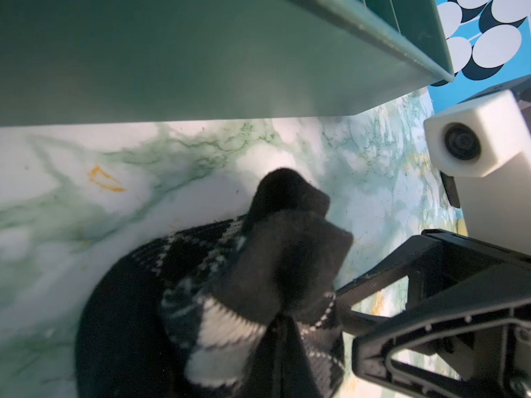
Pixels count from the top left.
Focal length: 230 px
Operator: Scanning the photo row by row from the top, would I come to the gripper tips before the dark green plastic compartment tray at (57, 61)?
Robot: No.
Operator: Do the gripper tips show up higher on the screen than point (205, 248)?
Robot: No.
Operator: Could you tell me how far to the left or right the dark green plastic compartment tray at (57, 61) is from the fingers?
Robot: Should be 1.7 inches left.
